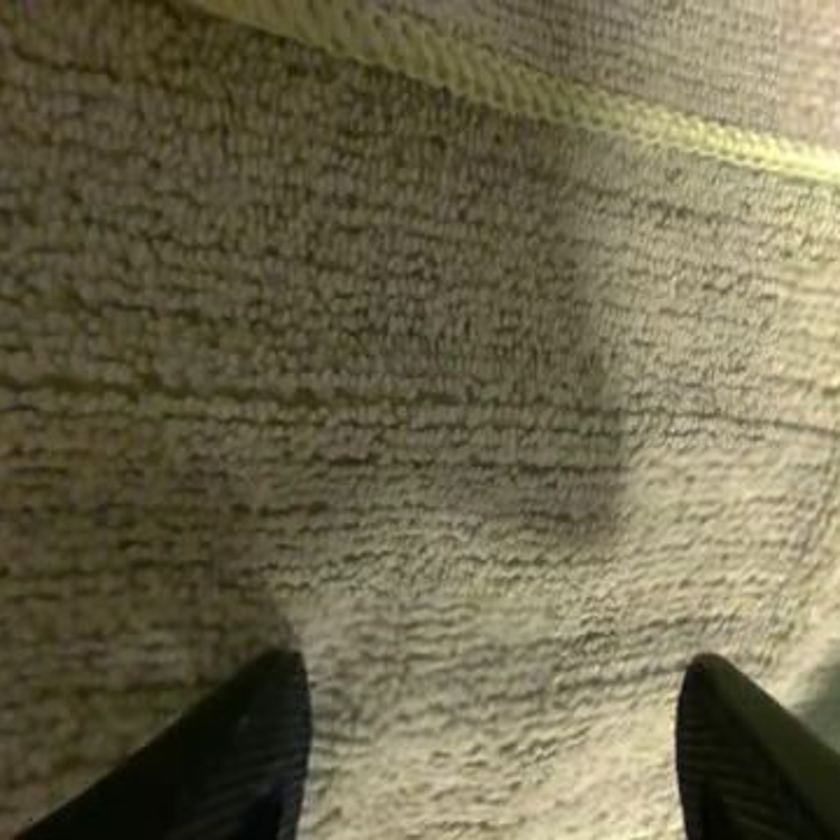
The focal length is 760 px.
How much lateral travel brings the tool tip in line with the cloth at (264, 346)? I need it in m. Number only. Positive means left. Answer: 0.024
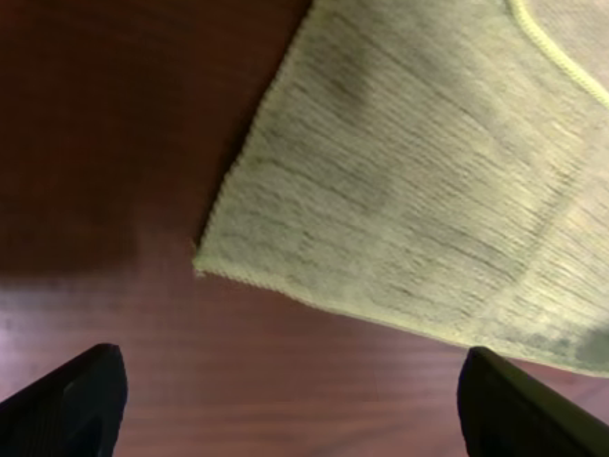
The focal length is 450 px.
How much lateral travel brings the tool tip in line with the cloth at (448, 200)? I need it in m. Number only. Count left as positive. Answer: -0.063
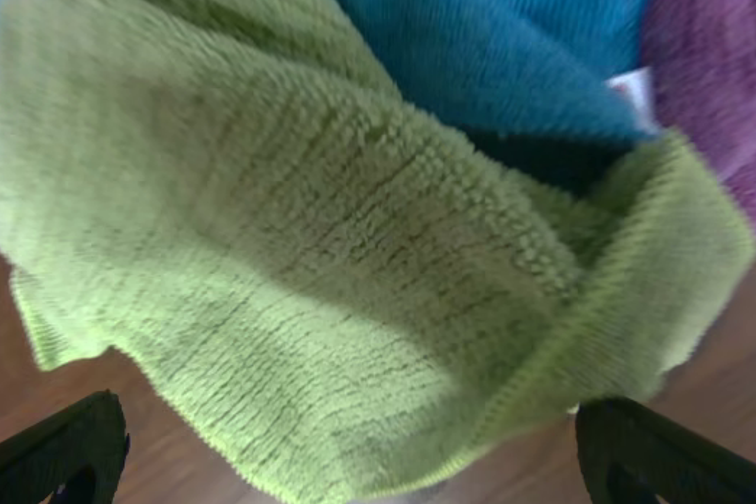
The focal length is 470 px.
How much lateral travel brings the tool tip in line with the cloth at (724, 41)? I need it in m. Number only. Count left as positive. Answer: -0.080
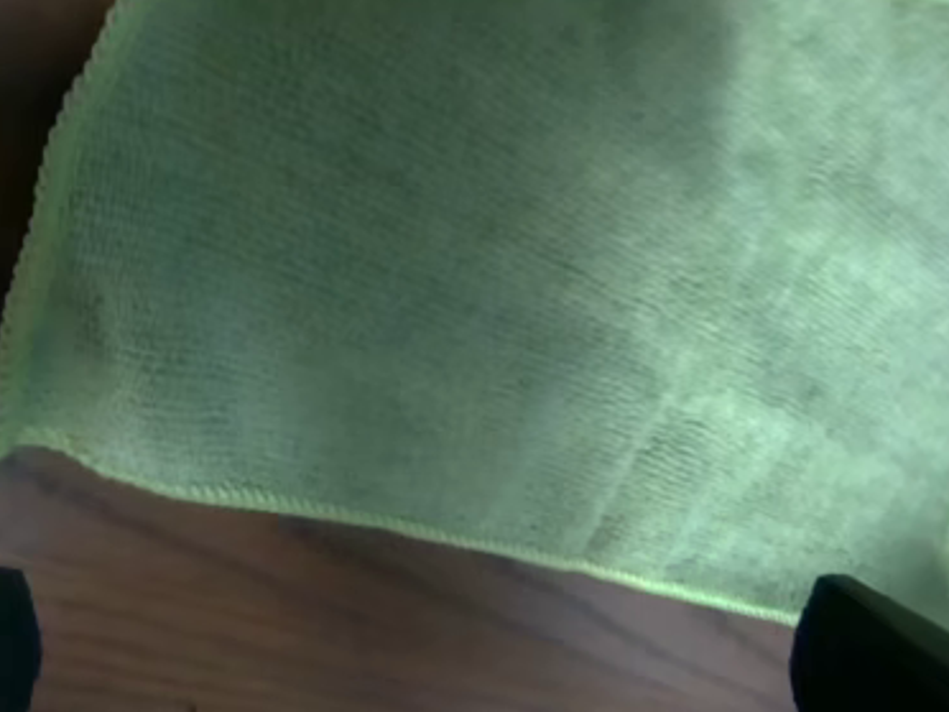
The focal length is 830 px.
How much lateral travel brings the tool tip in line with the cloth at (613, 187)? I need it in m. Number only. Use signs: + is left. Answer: -0.044
